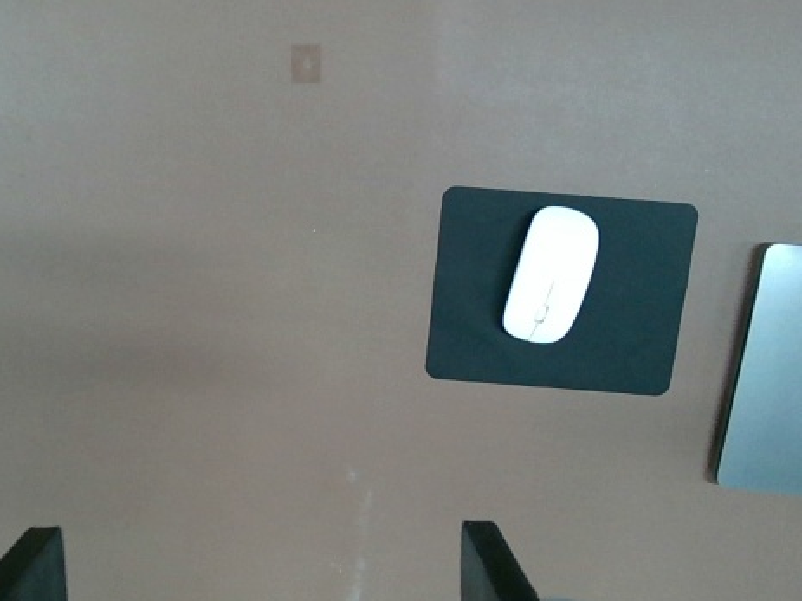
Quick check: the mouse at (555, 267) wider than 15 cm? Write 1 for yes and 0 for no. 0
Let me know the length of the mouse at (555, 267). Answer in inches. Approximately 4.3 in.
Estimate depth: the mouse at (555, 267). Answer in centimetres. Its depth is about 53.4 cm.
